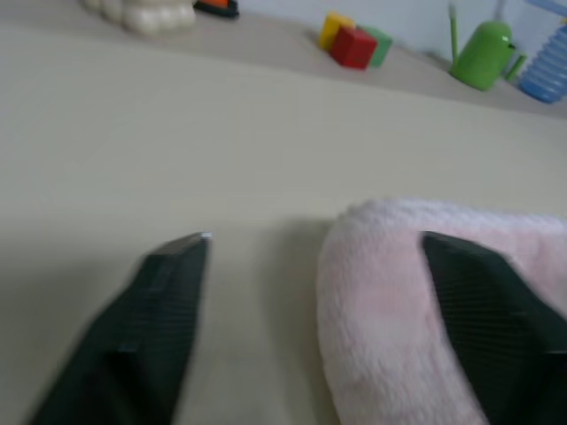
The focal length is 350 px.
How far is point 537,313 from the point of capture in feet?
0.21

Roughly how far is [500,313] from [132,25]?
38.6cm

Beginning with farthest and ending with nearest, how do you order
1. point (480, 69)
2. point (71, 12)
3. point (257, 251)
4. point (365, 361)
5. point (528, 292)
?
1. point (480, 69)
2. point (71, 12)
3. point (257, 251)
4. point (365, 361)
5. point (528, 292)

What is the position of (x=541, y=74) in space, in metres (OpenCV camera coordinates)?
(0.473, -0.256, 0.633)

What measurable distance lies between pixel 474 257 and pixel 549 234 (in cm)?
13.3

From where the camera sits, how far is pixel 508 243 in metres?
0.17

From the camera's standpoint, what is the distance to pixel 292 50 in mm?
445

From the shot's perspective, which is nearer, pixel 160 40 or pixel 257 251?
pixel 257 251

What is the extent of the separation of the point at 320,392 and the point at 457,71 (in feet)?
1.98

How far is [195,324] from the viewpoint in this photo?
8.8cm

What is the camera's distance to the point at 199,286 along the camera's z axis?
0.09 meters

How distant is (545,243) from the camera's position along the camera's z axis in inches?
6.83

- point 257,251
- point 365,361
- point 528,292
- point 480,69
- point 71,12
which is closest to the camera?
point 528,292

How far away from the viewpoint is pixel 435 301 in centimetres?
9.8

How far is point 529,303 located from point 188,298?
0.234 ft

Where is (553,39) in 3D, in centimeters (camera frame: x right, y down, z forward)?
(47.4, -30.8, 60.8)

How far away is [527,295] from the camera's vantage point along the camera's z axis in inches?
2.63

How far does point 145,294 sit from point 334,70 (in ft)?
1.40

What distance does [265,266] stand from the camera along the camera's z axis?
16.8 cm

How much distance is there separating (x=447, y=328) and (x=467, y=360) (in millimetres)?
10

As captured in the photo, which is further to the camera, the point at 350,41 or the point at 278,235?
the point at 350,41

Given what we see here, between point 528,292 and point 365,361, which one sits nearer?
point 528,292

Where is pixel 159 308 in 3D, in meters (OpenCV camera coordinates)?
(-0.024, 0.018, 0.066)
